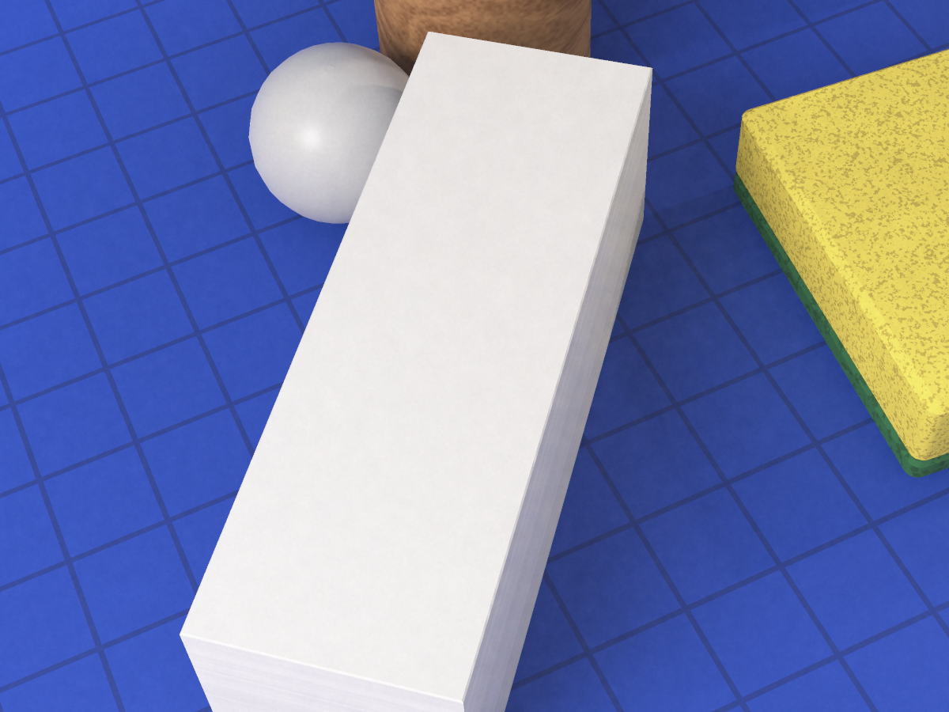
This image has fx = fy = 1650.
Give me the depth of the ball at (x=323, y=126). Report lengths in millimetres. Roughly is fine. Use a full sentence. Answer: The depth of the ball at (x=323, y=126) is 371 mm.
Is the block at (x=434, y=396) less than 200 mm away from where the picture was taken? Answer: no
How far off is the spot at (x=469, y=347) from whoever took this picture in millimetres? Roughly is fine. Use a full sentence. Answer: The distance between the camera and the spot at (x=469, y=347) comes out to 317 mm.
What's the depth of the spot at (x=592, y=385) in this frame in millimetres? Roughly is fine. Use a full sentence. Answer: The distance between the lens and the spot at (x=592, y=385) is 366 mm.
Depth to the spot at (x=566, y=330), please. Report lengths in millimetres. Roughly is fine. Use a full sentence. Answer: The z-distance from the camera to the spot at (x=566, y=330) is 319 mm.
